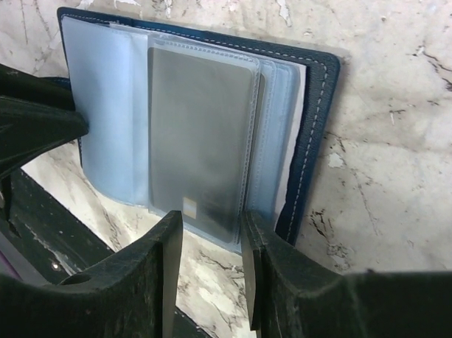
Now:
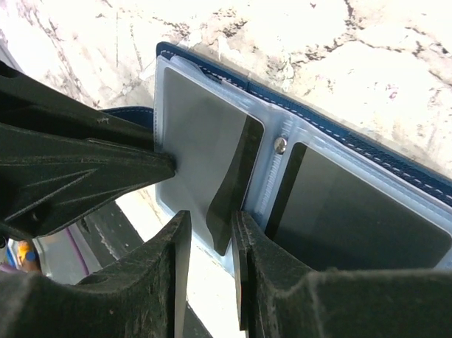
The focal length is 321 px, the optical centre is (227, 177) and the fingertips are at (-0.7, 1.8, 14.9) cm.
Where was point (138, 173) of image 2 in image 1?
[53, 129]
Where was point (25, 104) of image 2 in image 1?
out of view
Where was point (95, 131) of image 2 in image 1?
[6, 87]
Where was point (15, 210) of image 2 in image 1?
out of view
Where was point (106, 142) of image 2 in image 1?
[18, 99]
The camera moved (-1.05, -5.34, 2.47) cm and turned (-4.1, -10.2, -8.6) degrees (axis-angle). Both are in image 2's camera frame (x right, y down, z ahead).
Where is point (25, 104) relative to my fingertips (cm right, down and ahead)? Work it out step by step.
In image 1: out of view, so can't triangulate
Estimated depth ≈ 13.6 cm
Right of the camera = (x - centre x) × depth / focal length = (25 - 227) × 13.6 / 321 = -8.6 cm
Down from the camera = (y - centre y) × depth / focal length = (104 - 177) × 13.6 / 321 = -3.1 cm
From the fingertips = (right, down, depth) - fingertips = (-8.6, -3.1, 13.6) - (-0.7, 1.8, 14.9) = (-7.9, -4.9, -1.3) cm
Would closing now pinch that exact spot? no
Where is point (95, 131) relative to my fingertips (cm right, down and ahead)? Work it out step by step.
In image 1: (6, 87)
Lens distortion: small
Corrected for the turn = (6, 87) rotated by (4.1, 10.2, 8.6) degrees = (93, 45)
Disparity in y = 45 - 131 = -86 px
Pixels from centre = 45 - 177 = -132 px
Depth = (focal length × move down - pixels from centre × move ahead) / disparity = (321 × (-5.34) - (-132) × 2.47) / (-86) = (-1714.14 - (-326.04)) / (-86) = -1388.1 / (-86) = 16.1 cm
Right of the camera = (x - centre x) × depth / focal length = (95 - 227) × 16.1 / 321 = -6.6 cm
Down from the camera = (y - centre y) × depth / focal length = (131 - 177) × 16.1 / 321 = -2.3 cm
From the fingertips = (right, down, depth) - fingertips = (-6.6, -2.3, 16.1) - (-0.7, 1.8, 14.9) = (-5.9, -4.1, 1.2) cm
Would closing now pinch that exact spot? no
